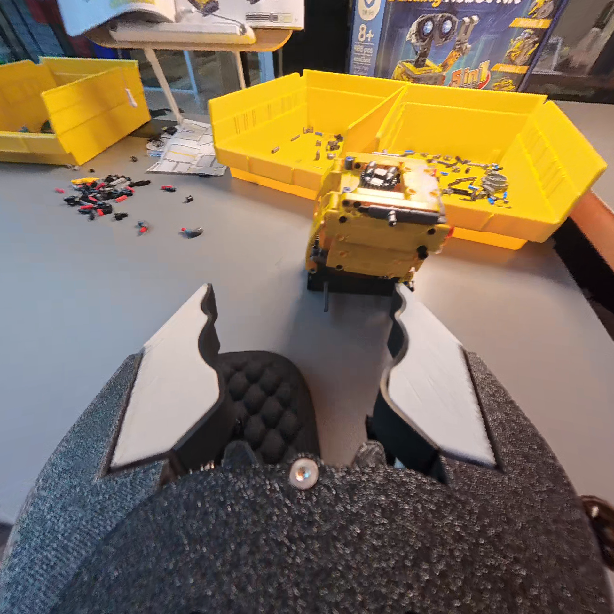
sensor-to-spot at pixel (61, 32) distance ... 344.9 centimeters
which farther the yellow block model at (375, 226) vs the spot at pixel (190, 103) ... The spot at pixel (190, 103)
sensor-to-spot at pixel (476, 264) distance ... 30.3 centimeters
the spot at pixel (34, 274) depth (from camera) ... 28.0 centimeters
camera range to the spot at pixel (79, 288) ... 26.9 centimeters
